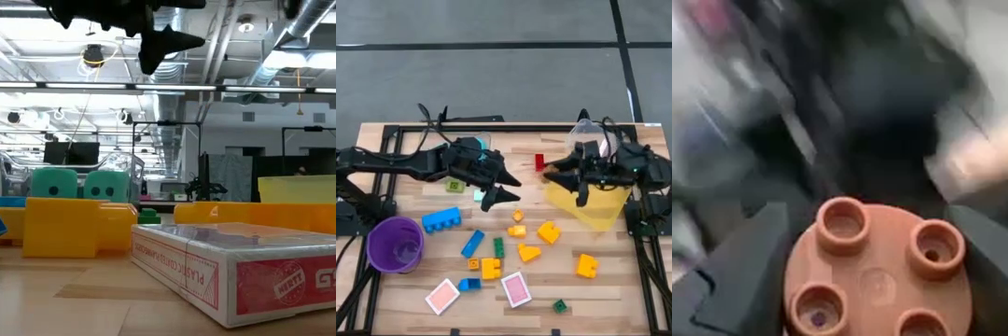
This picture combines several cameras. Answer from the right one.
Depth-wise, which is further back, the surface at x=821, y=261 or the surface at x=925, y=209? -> the surface at x=925, y=209
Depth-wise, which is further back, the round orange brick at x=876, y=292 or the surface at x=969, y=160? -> the surface at x=969, y=160
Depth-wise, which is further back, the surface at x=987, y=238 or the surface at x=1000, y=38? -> the surface at x=1000, y=38
